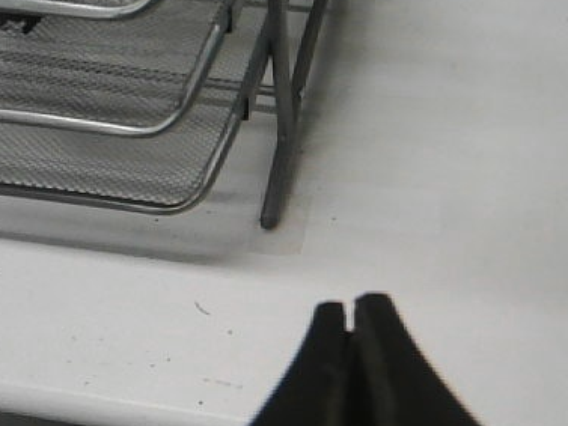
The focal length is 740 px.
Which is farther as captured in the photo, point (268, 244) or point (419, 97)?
point (419, 97)

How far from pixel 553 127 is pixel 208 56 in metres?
0.233

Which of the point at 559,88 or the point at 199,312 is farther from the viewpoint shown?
the point at 559,88

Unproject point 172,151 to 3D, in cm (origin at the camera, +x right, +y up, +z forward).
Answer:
(-6.7, 3.8, 45.4)

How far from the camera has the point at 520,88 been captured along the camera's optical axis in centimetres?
46.8

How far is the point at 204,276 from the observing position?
0.411m

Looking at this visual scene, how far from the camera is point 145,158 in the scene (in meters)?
0.450

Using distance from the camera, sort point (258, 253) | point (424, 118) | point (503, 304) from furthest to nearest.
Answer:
point (424, 118)
point (258, 253)
point (503, 304)

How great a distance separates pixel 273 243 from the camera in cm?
41.9

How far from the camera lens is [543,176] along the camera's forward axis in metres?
0.426

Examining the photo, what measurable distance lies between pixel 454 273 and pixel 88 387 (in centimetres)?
19.4

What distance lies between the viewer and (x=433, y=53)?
493 mm

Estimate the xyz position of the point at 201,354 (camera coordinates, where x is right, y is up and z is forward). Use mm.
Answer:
(-41, -71, 386)

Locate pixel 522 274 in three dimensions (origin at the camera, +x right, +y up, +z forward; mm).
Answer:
(127, -33, 392)

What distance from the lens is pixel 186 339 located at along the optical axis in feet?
1.284

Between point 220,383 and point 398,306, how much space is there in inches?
3.83

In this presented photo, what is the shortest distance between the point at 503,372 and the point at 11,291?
261 mm

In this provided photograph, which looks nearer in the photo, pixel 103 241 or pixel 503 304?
pixel 503 304

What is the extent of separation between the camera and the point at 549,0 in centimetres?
51.3

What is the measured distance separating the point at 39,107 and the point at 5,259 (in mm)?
106

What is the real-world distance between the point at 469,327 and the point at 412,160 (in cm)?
11.2

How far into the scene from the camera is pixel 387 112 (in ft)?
1.530

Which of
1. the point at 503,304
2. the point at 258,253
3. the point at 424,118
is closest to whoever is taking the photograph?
the point at 503,304
